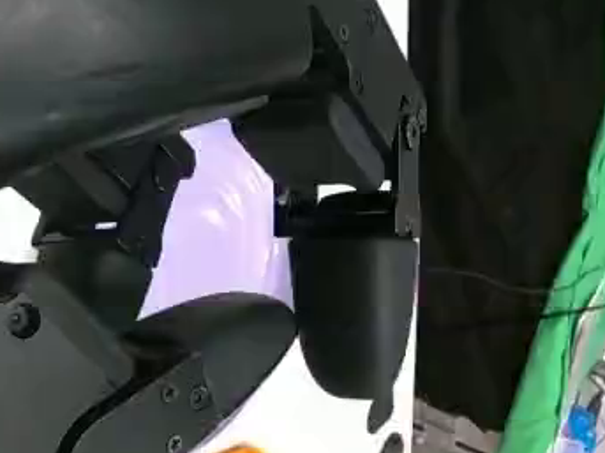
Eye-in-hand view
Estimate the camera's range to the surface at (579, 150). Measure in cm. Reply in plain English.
The estimated depth of the surface at (579, 150) from the camera is 89.2 centimetres.
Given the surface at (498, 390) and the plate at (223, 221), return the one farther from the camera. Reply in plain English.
Between the surface at (498, 390) and the plate at (223, 221), the more distant from the lens is the surface at (498, 390).
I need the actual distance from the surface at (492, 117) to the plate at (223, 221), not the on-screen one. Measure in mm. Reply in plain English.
The straight-line distance between the surface at (492, 117) and the plate at (223, 221) is 620 millimetres.
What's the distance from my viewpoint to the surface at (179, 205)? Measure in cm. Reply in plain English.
From the lens, the surface at (179, 205) is about 38.2 centimetres away.
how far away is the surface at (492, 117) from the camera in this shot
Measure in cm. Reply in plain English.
The surface at (492, 117) has a depth from the camera of 93.6 centimetres.
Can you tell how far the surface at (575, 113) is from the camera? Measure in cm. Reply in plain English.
The surface at (575, 113) lies at roughly 88.2 centimetres from the camera.
